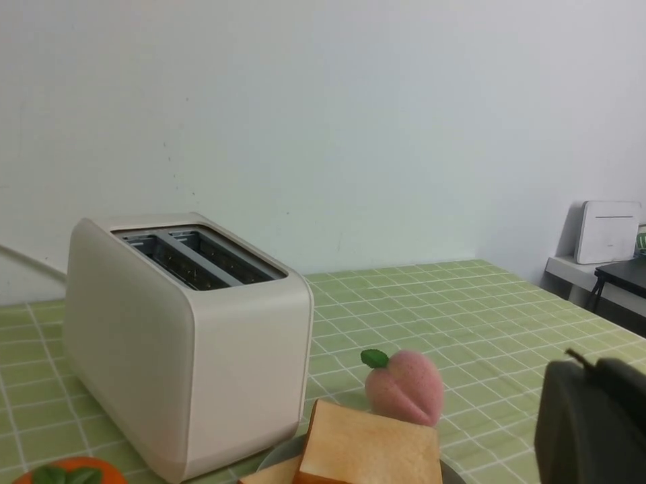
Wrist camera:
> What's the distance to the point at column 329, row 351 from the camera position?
739 millimeters
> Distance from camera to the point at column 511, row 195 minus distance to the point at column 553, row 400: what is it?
1087 millimeters
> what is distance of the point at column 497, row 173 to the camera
1146 millimeters
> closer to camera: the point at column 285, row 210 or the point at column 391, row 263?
The point at column 285, row 210
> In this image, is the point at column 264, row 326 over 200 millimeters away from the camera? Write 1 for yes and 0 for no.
1
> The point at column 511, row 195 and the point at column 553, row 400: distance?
1143 millimeters
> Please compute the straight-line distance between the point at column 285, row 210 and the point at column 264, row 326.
461 millimeters
